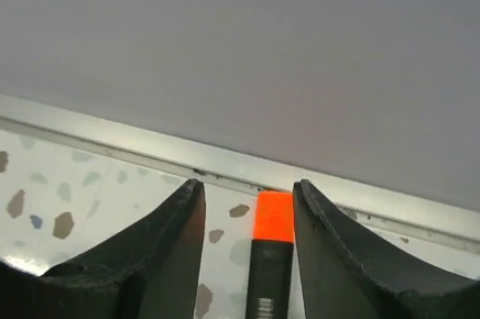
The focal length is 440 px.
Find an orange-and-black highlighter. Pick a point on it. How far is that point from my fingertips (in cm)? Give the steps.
Where the fingertips would meet: pixel (246, 189), depth ≈ 14.9 cm
Orange-and-black highlighter: pixel (272, 238), depth ≈ 27.6 cm
Forward = object depth - fingertip depth = 27.6 - 14.9 = 12.7 cm
Right of the fingertips ≈ 1.5 cm
Down from the fingertips ≈ 4.6 cm
Distance = sqrt(forward^2 + right^2 + down^2) = sqrt(12.7^2 + 1.5^2 + 4.6^2) = 13.6 cm
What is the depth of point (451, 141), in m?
0.247
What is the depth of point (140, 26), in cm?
23.4
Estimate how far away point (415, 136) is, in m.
0.253
